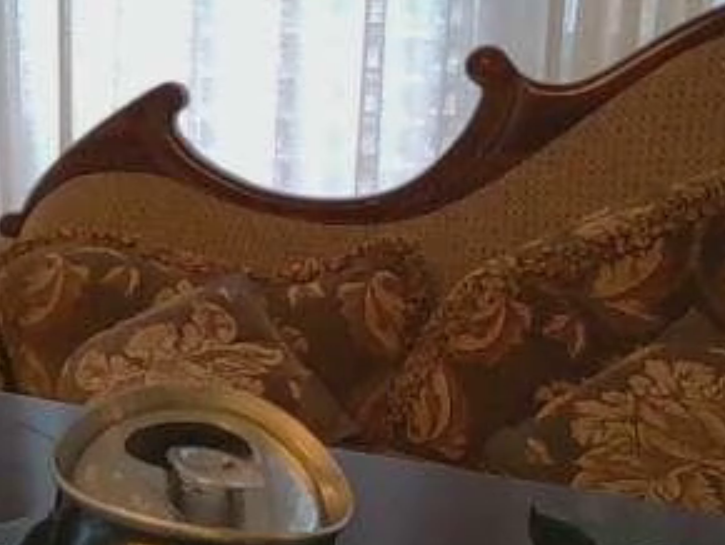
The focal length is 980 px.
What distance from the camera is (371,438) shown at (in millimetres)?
1378

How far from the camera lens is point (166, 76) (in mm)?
2251

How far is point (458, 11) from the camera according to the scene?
2.10 metres

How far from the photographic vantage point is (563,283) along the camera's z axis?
1315 millimetres

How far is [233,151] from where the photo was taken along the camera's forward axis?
7.430 ft

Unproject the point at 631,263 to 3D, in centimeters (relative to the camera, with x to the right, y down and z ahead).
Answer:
(34.2, -1.0, 130.0)

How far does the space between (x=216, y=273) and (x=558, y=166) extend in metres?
0.55

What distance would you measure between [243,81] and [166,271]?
33.70 inches

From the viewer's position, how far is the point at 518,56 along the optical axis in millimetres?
2085

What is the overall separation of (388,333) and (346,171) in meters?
0.86

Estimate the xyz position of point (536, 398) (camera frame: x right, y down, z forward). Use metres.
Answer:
(0.218, 0.162, 1.271)

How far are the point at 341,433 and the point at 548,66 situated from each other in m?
1.11

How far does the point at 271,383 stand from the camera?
125.0 cm

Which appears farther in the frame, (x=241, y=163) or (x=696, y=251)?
(x=241, y=163)

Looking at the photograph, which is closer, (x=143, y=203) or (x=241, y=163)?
(x=143, y=203)

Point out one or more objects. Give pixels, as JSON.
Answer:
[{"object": "crushed can", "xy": [198, 503]}]

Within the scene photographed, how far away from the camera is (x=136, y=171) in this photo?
5.576 feet
